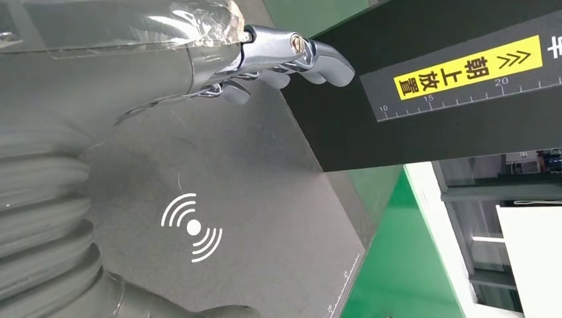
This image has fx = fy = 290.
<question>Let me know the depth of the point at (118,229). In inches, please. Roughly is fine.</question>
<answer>about 7in</answer>
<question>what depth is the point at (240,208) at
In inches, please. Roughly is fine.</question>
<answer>about 10in</answer>
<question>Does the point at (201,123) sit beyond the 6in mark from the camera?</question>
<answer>yep</answer>
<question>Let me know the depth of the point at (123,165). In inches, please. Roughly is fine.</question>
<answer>about 8in</answer>
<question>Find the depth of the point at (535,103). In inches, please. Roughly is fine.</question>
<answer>about 8in</answer>
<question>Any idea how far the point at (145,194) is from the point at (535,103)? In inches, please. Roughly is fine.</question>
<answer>about 11in</answer>
